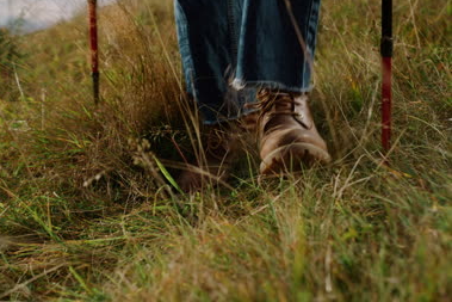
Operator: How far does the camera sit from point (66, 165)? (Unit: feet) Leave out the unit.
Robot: 3.9
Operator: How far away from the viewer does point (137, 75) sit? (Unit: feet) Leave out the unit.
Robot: 4.2
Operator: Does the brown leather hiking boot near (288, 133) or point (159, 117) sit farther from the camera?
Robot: point (159, 117)
